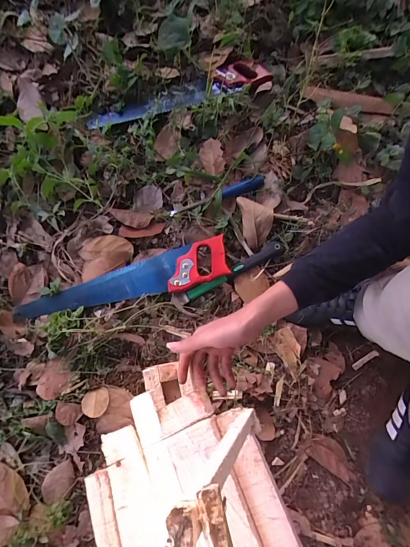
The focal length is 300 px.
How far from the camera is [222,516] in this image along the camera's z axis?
0.594 feet

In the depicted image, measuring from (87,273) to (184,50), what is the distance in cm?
58.7

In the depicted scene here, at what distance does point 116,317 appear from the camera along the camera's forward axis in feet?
2.059

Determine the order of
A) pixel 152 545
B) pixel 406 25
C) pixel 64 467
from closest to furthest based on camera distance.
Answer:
pixel 152 545, pixel 64 467, pixel 406 25

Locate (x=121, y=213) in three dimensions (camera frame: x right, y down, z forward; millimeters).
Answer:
(-187, -134, 680)

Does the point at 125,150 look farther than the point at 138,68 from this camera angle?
No

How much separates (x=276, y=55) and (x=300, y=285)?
1.992 ft

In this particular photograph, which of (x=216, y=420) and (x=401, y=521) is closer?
(x=216, y=420)

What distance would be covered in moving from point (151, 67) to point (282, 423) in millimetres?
897

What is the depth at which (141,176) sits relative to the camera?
0.684 metres

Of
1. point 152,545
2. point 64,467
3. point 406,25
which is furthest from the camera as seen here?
point 406,25

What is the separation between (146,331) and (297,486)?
1.359ft

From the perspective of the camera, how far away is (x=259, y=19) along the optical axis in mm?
708

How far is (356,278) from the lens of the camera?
0.440 metres

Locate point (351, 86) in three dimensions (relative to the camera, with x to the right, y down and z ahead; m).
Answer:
(0.337, -0.430, 0.702)

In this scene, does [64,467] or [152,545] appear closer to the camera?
[152,545]

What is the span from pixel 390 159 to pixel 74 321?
29.38 inches

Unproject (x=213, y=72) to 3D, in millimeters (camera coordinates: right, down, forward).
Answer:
(21, -484, 733)

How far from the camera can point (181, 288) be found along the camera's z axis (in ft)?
2.056

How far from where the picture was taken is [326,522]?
0.563 metres

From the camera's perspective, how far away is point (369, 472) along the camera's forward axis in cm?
55.0

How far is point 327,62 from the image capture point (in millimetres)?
695

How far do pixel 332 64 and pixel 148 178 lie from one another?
19.54 inches
